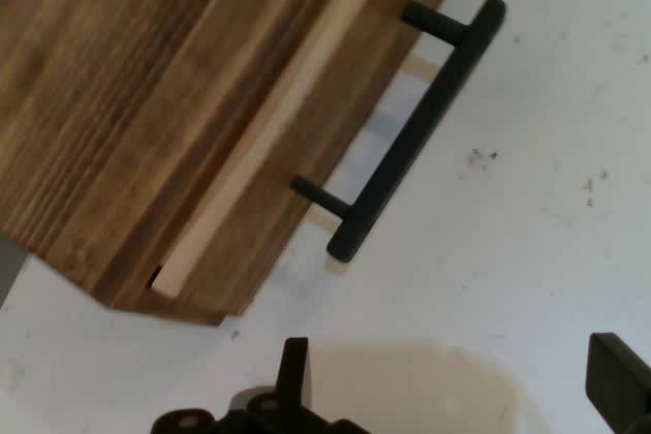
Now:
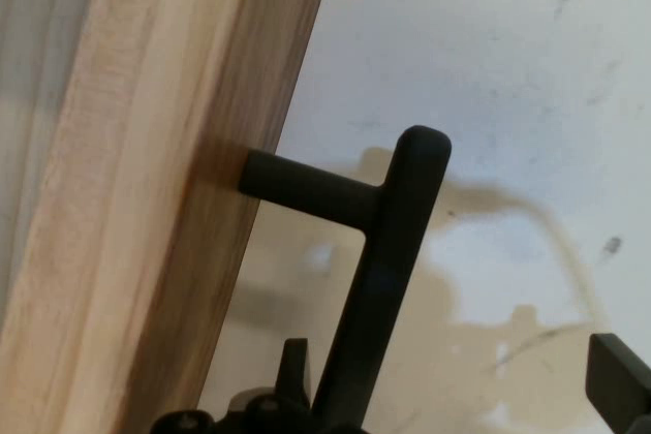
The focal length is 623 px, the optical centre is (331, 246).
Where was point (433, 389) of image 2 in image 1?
out of view
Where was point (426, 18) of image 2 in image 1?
out of view
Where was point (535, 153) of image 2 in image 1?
out of view
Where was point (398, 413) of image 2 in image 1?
out of view
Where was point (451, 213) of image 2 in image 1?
out of view
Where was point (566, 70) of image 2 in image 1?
out of view
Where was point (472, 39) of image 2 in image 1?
out of view
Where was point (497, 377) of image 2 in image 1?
out of view
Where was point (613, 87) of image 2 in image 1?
out of view
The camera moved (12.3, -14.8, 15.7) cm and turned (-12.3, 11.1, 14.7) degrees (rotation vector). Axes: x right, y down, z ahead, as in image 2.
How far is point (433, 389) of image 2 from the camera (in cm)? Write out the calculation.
In image 1: out of view, so can't triangulate
Estimated depth ≈ 25.0 cm
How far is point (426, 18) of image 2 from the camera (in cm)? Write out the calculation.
In image 1: out of view, so can't triangulate
Estimated depth ≈ 24.2 cm
